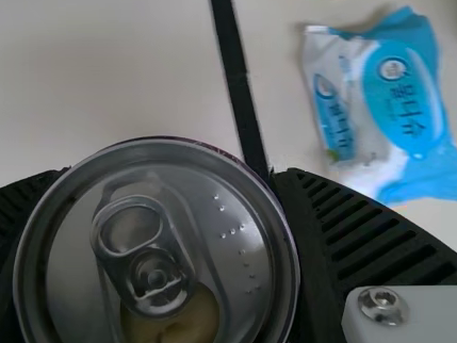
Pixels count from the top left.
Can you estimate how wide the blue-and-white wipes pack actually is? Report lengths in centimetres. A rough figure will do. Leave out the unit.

8

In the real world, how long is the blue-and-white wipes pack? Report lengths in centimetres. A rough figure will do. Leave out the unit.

12

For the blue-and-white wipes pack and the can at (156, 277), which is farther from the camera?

blue-and-white wipes pack

